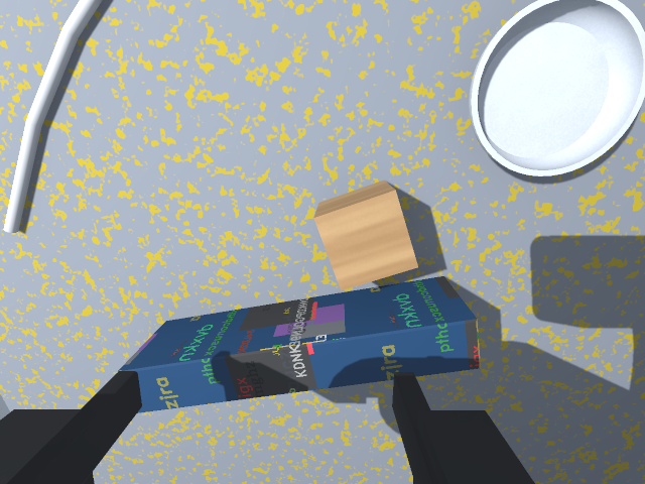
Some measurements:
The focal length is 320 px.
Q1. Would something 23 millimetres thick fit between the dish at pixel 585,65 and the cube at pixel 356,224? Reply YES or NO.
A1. YES

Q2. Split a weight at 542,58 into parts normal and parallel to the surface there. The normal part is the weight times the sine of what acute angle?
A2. 90 degrees

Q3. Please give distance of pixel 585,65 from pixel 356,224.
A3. 113 millimetres

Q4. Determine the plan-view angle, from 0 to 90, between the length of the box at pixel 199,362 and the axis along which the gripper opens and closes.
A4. 12 degrees

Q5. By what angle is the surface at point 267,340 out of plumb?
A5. 0 degrees

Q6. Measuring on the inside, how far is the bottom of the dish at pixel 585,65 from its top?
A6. 10 millimetres

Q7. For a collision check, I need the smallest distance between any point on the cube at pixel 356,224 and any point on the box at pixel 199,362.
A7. 16 millimetres

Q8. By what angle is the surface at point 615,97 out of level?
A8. 53 degrees

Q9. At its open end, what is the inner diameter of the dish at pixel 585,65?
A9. 60 millimetres

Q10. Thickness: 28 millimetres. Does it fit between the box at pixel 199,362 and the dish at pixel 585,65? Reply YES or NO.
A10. YES

